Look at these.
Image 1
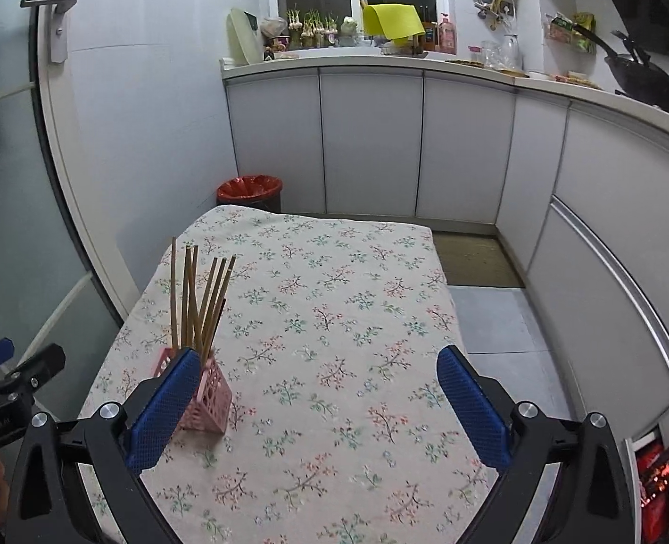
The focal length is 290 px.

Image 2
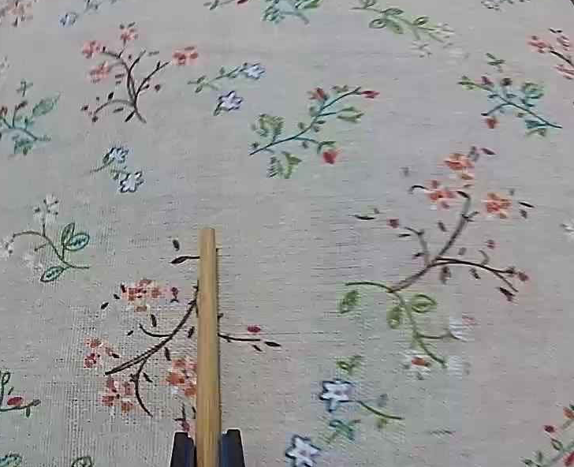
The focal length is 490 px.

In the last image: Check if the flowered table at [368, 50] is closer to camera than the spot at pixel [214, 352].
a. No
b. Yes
a
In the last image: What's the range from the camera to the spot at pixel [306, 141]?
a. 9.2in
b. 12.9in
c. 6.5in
c
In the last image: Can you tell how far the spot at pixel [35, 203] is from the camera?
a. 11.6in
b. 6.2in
b
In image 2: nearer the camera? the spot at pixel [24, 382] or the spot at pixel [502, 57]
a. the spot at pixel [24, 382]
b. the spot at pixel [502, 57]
a
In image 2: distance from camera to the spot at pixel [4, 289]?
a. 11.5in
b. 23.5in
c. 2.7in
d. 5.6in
d
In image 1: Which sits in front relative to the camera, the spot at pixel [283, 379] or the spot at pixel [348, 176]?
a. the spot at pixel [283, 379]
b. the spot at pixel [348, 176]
a
